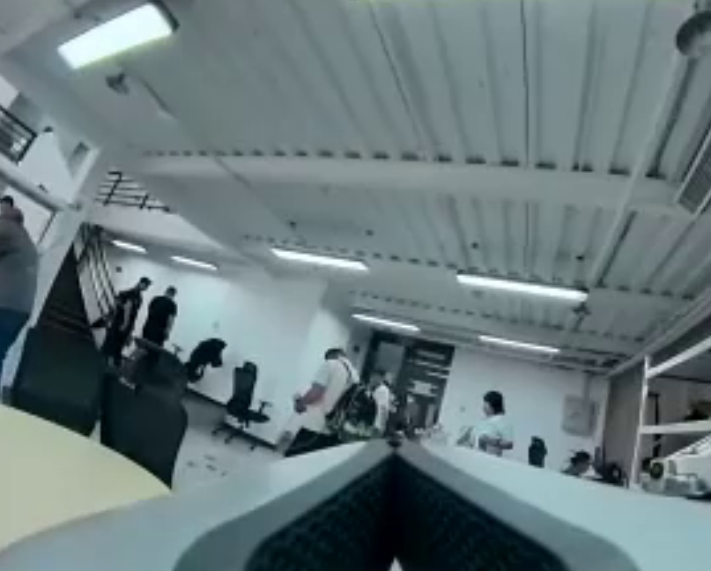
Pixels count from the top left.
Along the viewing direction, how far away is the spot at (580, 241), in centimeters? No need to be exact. 312 centimeters
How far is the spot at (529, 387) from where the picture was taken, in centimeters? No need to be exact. 517 centimeters
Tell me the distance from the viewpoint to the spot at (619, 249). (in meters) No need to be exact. 3.04 meters
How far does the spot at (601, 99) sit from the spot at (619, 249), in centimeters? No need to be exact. 183 centimeters
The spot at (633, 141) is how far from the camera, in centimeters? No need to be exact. 188 centimeters
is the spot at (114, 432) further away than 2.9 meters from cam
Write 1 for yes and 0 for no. 0
